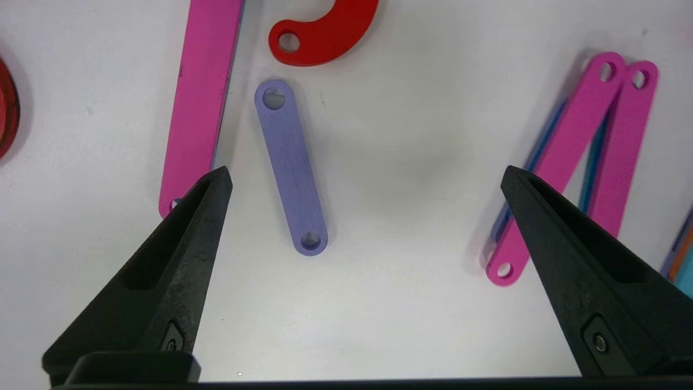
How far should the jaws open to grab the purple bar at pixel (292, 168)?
roughly 1.8 cm

